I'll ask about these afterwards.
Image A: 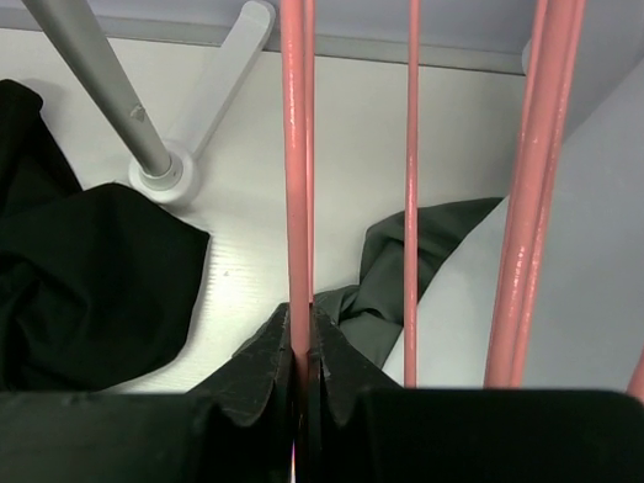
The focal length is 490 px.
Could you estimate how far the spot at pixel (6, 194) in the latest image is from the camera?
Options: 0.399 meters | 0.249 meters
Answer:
0.399 meters
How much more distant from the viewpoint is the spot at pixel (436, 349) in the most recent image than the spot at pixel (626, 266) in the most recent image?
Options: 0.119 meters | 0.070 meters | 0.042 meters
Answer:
0.119 meters
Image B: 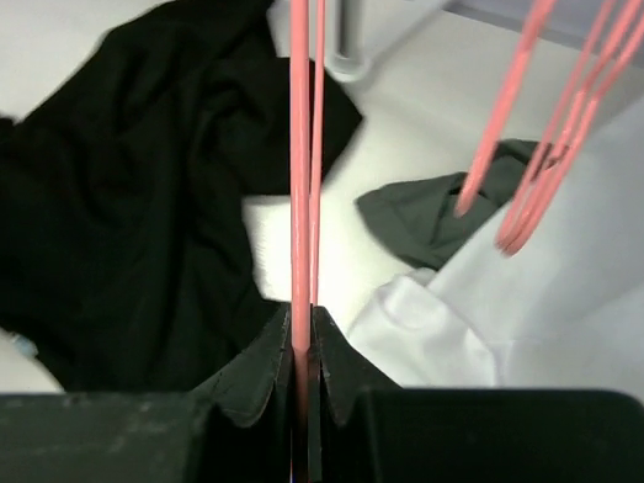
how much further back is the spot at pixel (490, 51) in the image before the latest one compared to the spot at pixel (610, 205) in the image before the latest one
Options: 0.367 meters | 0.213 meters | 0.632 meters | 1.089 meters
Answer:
0.213 meters
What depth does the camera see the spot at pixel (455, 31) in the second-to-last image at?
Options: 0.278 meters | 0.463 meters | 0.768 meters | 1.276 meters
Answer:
0.463 meters
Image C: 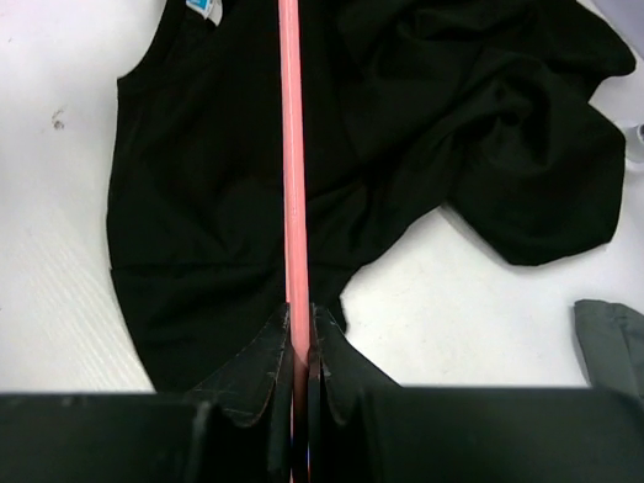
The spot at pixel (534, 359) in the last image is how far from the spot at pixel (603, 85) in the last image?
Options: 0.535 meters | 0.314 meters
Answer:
0.314 meters
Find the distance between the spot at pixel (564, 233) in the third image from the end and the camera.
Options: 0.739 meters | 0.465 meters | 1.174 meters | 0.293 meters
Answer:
0.293 meters
